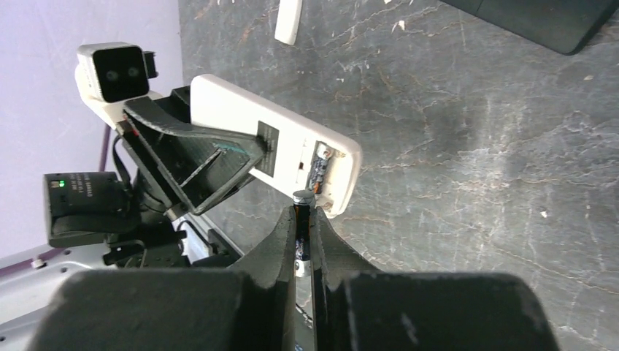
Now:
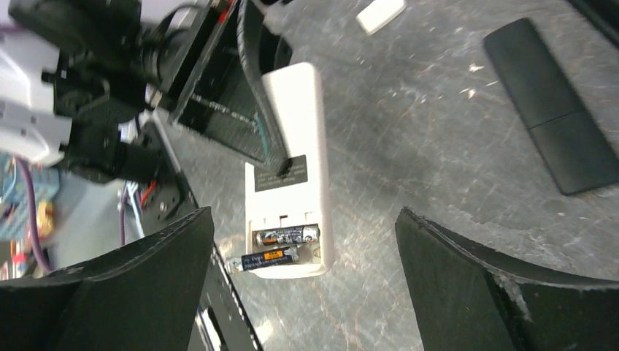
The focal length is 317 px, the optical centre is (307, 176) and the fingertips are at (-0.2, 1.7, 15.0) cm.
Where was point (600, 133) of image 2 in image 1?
out of view
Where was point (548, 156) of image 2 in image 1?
[517, 27]
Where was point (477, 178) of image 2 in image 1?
[465, 104]
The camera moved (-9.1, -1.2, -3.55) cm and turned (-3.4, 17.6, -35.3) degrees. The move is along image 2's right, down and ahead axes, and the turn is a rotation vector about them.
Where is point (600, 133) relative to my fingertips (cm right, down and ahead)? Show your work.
In image 1: out of view, so can't triangulate
Estimated depth ≈ 22.1 cm
Right of the camera ≈ 20.7 cm
Down from the camera ≈ -3.0 cm
Offset = (right, down, depth) - fingertips = (20.7, -3.0, 22.1) - (-0.2, 1.7, 15.0) = (20.9, -4.7, 7.1) cm
Would the fingertips close on that exact spot? no
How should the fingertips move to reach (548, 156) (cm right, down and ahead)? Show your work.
In image 1: (517, 27)
Lens distortion: small
Without the rotation = (517, 27) rotated by (3.4, -17.6, 35.3) degrees = (447, 133)
Shift in x = 447 - 548 = -101 px
Pixels from centre = 447 - 307 = 140 px
Depth = (focal length × move right - pixels from centre × move ahead) / shift = (317 × (-9.1) - 140 × (-3.55)) / (-101) = (-2884.7 - (-497)) / (-101) = -2387.7 / (-101) = 23.6 cm
Right of the camera ≈ 18.2 cm
Down from the camera ≈ -1.5 cm
Offset = (right, down, depth) - fingertips = (18.2, -1.5, 23.6) - (-0.2, 1.7, 15.0) = (18.4, -3.2, 8.6) cm
Would the fingertips close on that exact spot? no
